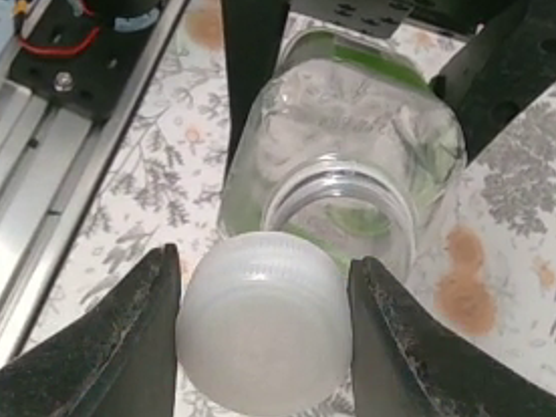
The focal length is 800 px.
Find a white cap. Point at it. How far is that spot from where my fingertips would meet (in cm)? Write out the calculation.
Where the fingertips would meet: at (266, 274), depth ≈ 14.9 cm
White cap: at (264, 321), depth ≈ 13.6 cm
Forward = object depth − fingertip depth = 13.6 − 14.9 = -1.3 cm
Right of the fingertips ≈ 0.0 cm
Down from the fingertips ≈ 0.6 cm
Straight-line distance = √(forward² + right² + down²) = √((-1.3)² + 0.0² + 0.6²) = 1.4 cm
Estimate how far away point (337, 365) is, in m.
0.14
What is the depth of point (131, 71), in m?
0.53
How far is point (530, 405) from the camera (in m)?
0.08
